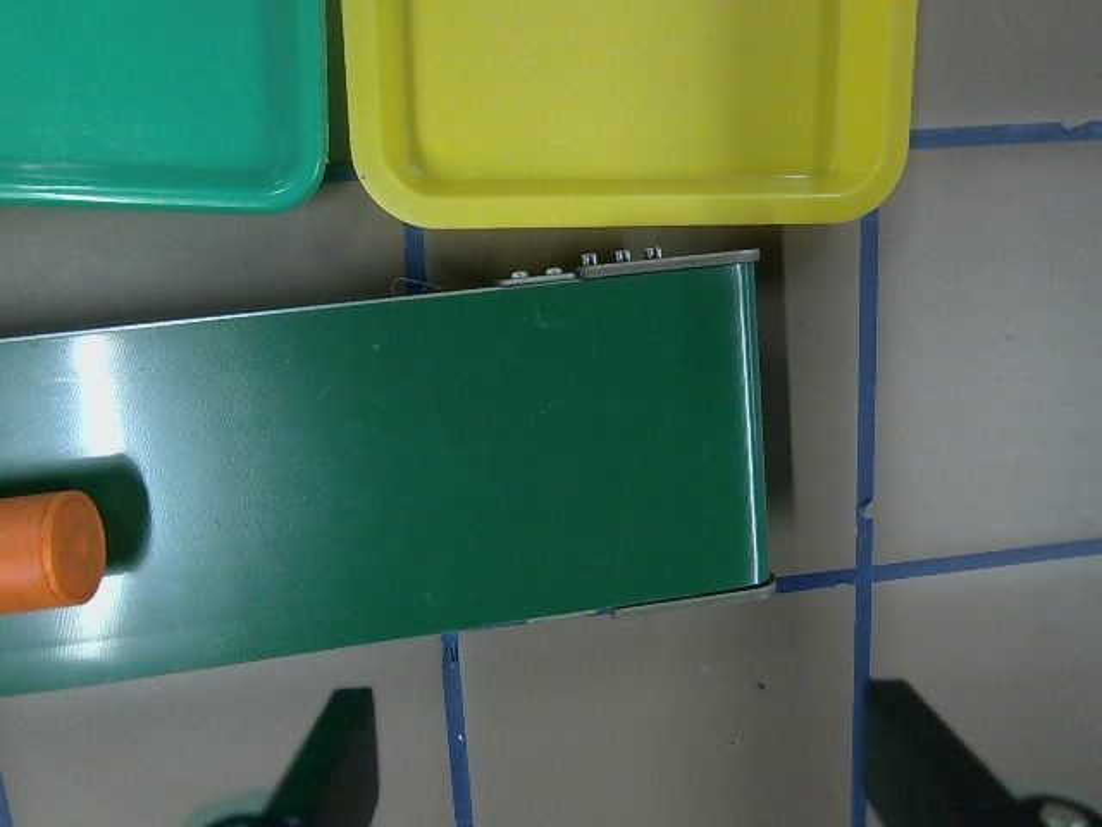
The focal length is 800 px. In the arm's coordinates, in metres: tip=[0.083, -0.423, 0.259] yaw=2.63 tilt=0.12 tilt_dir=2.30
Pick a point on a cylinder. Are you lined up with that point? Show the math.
Cylinder: at (52, 533)
Going straight down, the gripper lands at: (533, 489)
Error right in the image ≈ -0.187 m
Error up in the image ≈ -0.003 m
Image right, in the arm's axes = (cos(yaw), sin(yaw)) = (cos(2.63), sin(2.63)) = (-0.872, 0.490)
Image up, in the arm's axes = (-sin(yaw), cos(yaw)) = (-0.490, -0.872)
Move = error right · image right + error up · image up = -0.187 · (-0.872, 0.490) + (-0.003) · (-0.490, -0.872) = (0.165, -0.089) m
Goal = tip + move = (0.083, -0.423) + (0.165, -0.089) = (0.248, -0.512) m
Distance to move = √(0.165² + (-0.089)²) = 0.187 m
Lined up (within 0.02 m)? 0.187 ≥ 0.02, so no
